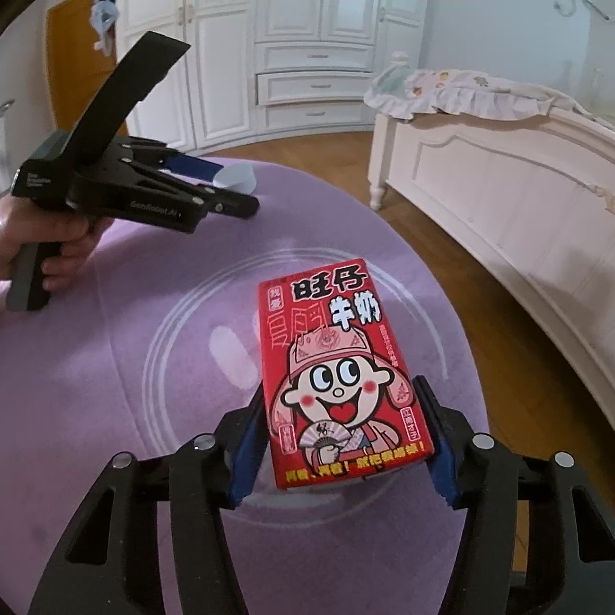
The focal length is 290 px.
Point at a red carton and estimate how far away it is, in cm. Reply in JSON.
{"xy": [344, 413], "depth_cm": 9.0}
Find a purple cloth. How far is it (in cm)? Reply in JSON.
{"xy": [136, 359], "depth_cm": 13.0}
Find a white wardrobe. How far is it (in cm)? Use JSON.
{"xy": [267, 69], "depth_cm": 136.1}
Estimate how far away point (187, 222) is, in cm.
13.7
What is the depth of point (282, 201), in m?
0.22
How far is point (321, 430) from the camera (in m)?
0.09
